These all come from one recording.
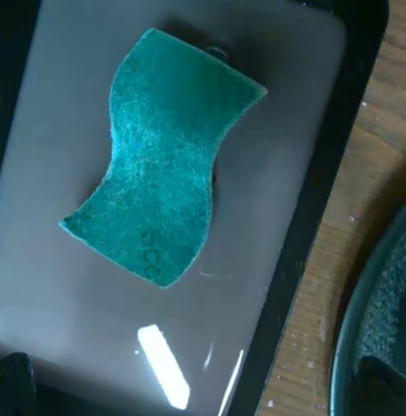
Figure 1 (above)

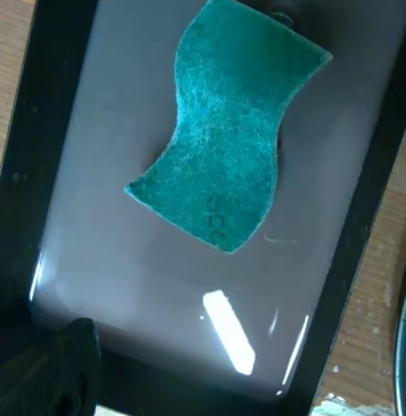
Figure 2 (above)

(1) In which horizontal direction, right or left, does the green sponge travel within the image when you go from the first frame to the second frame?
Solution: right
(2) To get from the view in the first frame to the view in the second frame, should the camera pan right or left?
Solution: left
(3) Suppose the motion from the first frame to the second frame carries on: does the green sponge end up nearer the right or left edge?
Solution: right
